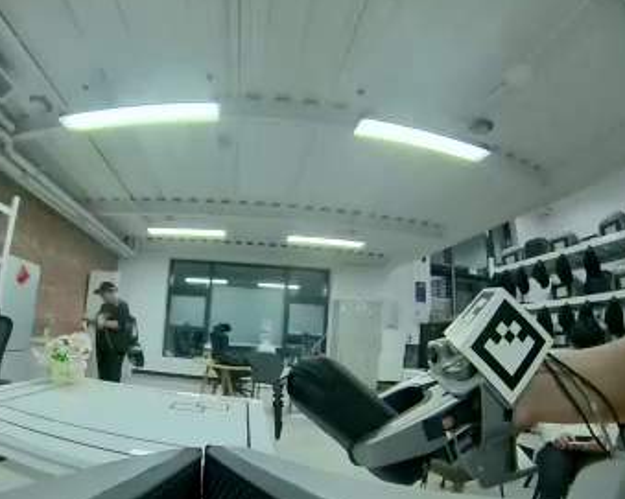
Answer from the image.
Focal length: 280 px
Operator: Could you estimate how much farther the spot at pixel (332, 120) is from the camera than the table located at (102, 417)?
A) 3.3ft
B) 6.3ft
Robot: B
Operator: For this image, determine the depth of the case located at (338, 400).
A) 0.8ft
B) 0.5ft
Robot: A
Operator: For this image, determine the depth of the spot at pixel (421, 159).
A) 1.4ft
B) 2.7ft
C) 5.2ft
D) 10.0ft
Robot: D
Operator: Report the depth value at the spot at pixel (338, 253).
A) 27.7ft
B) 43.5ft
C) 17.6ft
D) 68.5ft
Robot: C
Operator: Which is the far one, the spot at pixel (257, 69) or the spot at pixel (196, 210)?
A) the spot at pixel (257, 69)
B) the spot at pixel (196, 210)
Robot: B
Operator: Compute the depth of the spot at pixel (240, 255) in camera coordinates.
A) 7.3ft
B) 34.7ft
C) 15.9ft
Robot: C
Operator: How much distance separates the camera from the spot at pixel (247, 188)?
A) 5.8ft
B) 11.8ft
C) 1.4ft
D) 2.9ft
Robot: B
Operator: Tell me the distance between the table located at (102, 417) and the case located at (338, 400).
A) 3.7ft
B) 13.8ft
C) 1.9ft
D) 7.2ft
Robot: C
